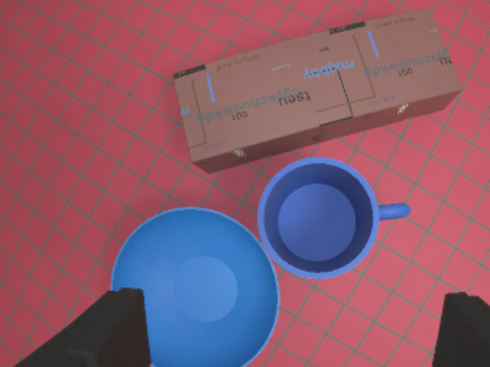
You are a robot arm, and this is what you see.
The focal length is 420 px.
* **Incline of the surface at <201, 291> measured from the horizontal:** 0°
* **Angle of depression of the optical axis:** 78°
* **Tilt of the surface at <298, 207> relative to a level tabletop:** 0°
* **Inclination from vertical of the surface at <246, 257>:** 50°
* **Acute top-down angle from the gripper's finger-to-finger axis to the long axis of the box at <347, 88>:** 16°
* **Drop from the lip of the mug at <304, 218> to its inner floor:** 9 cm
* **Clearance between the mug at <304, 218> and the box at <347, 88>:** 3 cm
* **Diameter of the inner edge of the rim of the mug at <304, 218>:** 7 cm
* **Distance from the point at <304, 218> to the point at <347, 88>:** 12 cm
